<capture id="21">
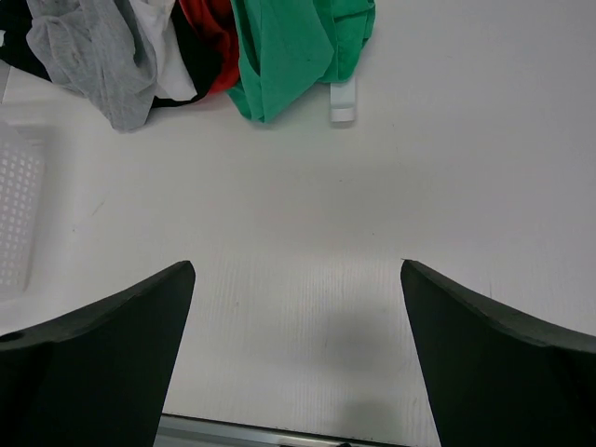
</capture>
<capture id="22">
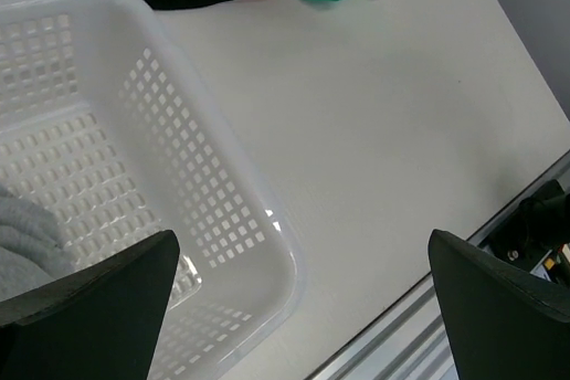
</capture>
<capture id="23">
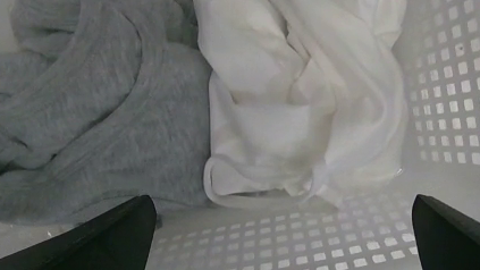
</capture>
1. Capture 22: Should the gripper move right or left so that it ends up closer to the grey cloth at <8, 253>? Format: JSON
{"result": "left"}
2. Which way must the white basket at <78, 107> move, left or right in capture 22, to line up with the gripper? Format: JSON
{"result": "right"}
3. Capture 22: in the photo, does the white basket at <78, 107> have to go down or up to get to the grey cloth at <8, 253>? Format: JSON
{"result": "down"}
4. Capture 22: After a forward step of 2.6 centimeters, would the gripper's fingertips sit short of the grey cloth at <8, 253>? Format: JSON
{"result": true}
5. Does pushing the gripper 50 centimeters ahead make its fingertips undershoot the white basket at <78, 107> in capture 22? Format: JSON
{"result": false}
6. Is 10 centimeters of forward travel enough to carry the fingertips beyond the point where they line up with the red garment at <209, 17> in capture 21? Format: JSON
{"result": false}
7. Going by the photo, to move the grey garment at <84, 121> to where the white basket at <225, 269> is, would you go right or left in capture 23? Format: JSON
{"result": "right"}
